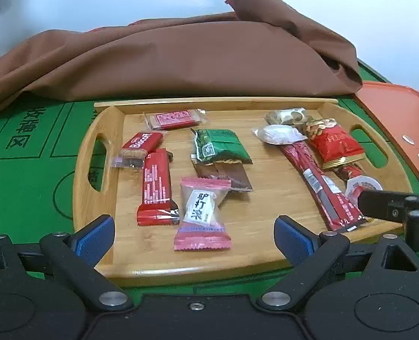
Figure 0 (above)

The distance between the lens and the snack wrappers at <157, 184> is 0.258 metres.
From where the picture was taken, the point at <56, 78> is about 0.363 metres away.
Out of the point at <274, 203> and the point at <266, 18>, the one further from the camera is the point at <266, 18>.
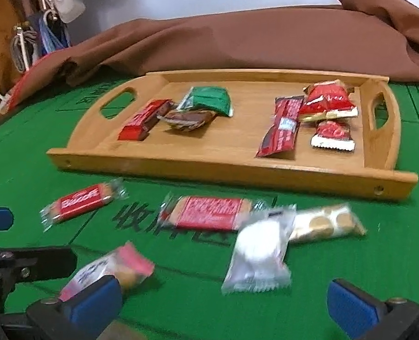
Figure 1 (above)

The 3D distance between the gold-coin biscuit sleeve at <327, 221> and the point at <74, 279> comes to 0.182 metres.
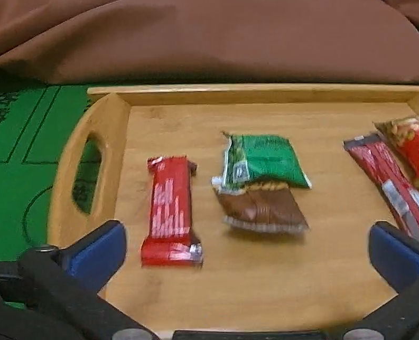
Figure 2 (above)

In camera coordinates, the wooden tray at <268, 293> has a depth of 0.225 metres.
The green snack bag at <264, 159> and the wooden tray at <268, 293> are 0.100 metres apart.
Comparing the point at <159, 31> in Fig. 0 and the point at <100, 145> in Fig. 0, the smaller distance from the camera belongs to the point at <100, 145> in Fig. 0.
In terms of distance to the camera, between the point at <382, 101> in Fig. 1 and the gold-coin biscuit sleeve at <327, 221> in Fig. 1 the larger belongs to the point at <382, 101> in Fig. 1.
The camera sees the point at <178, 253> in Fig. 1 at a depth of 0.251 metres.
